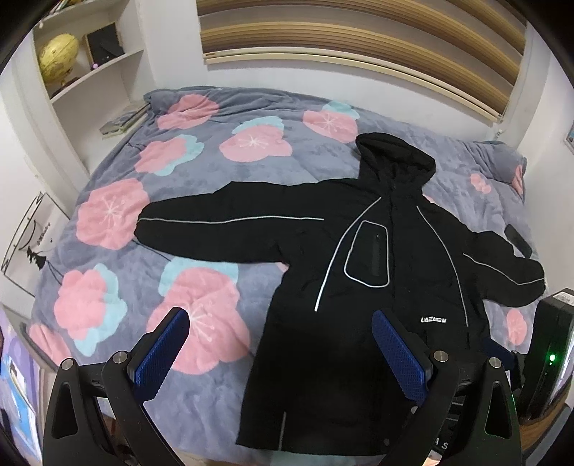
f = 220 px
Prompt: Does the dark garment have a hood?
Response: Yes, the dark garment has a hood.

Prompt: What's the distance to the bed seen at x=200, y=173 from the camera position?
Response: Its depth is about 23.9 in.

Prompt: depth from camera for the spot seen at x=433, y=319
Response: It's roughly 14.8 in from the lens.

Prompt: How distant is the black hooded jacket seen at x=377, y=272 from the bed seen at x=200, y=173?
Response: approx 21.7 in

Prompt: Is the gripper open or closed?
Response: Open

Prompt: how far away is the black hooded jacket seen at x=377, y=272 from the camera in this shot
Response: That's 17.7 in.

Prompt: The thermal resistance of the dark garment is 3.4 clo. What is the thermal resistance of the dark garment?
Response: 3.4 clo

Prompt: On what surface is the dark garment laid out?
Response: A bed with a floral cover

